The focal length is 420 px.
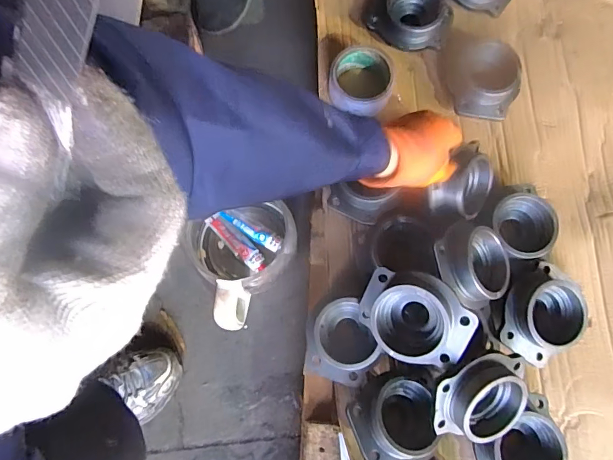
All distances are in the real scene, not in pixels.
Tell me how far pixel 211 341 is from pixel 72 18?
2.109ft

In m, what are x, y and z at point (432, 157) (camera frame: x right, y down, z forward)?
(0.128, -0.074, 0.423)

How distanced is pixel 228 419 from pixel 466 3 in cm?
76.5

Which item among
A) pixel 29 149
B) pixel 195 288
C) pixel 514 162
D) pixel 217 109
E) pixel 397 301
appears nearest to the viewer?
pixel 29 149

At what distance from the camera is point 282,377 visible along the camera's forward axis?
67.5 cm

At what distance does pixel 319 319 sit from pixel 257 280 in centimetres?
10.6

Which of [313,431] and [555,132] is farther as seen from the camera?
[555,132]

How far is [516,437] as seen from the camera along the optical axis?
520 millimetres

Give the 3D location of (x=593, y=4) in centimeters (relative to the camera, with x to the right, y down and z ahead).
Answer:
(46.2, -36.3, 67.0)

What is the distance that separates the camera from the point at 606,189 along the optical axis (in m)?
0.611

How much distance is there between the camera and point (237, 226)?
650 mm

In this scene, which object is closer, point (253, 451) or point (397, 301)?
point (397, 301)

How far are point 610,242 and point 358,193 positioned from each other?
14.64 inches

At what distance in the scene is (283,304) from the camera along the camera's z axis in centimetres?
69.6

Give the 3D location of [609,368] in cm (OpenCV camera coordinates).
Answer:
(40.4, 18.4, 55.4)

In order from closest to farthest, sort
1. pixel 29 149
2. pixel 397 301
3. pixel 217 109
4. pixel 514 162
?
pixel 29 149, pixel 217 109, pixel 397 301, pixel 514 162

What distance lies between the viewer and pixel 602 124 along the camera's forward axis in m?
0.619

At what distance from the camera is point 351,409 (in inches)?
19.63

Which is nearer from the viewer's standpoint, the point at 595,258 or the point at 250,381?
the point at 595,258

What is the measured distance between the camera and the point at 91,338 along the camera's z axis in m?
0.131

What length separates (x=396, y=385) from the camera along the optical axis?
0.512 metres

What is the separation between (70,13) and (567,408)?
661 mm

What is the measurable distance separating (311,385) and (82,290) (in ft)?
1.655
